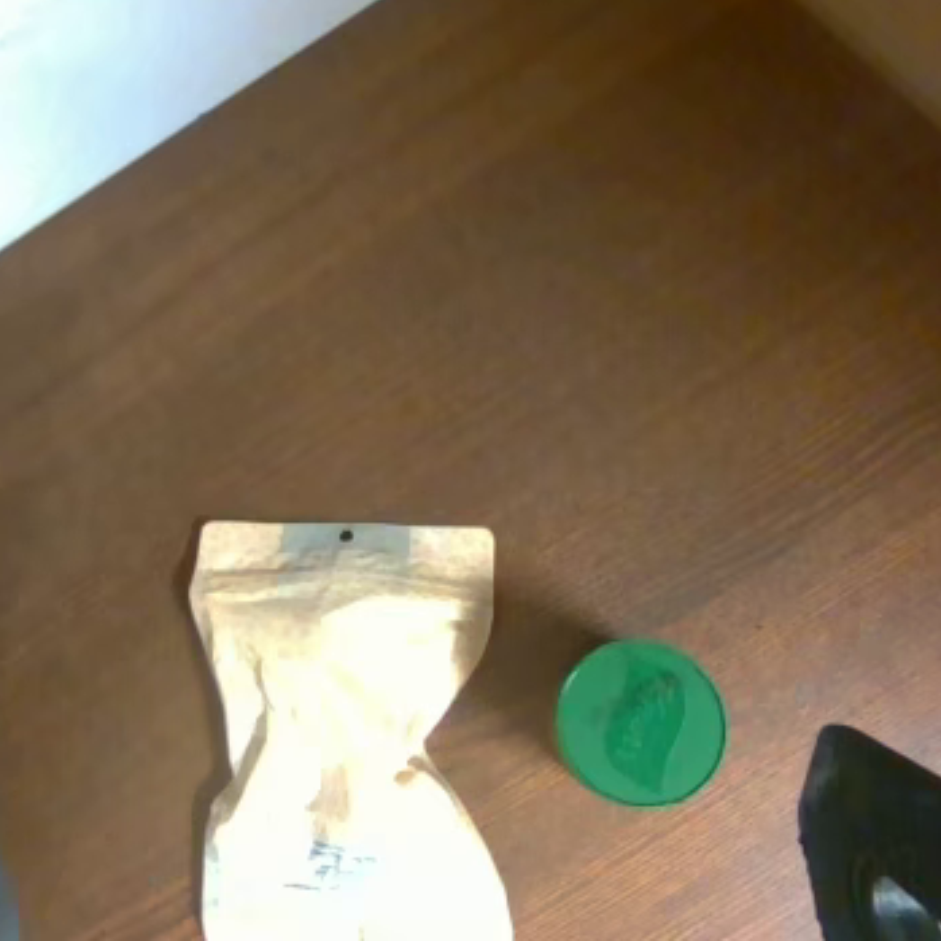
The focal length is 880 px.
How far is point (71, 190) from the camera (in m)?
0.563
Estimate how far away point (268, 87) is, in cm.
57.0
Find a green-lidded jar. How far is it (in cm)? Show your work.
Position in the image: (643, 726)
Edges: (556, 723), (726, 723)
Size in pixels = 726 - 556 = 170 px
Actual size ≈ 6.5 cm
Distance = focal length * actual size / size in pixels = 880 * 6.5 / 170 = 33.6 cm
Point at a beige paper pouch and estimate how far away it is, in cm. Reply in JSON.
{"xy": [343, 608], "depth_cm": 43.0}
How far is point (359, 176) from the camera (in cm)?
53.9
